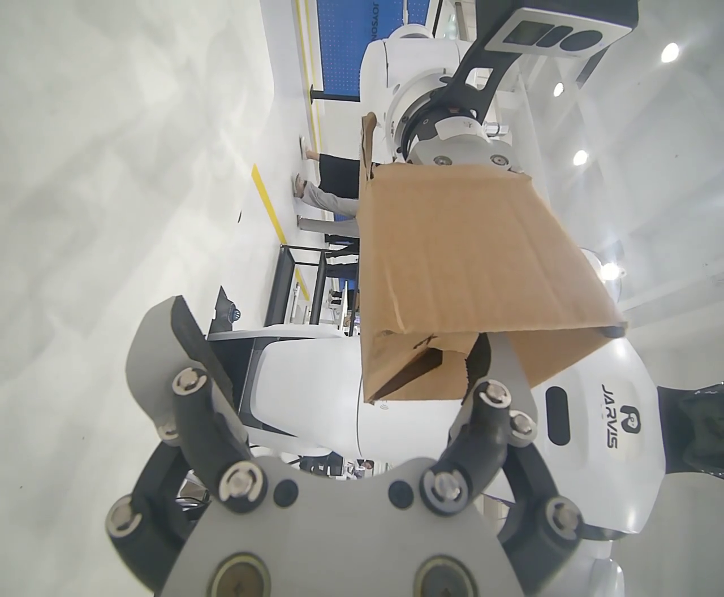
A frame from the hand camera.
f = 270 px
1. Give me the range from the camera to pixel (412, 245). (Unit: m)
0.100
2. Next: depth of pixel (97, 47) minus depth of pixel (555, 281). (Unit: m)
0.052
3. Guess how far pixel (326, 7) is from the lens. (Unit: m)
2.100
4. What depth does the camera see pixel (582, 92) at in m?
3.535
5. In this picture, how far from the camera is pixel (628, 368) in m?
0.332
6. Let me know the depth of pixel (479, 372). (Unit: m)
0.096
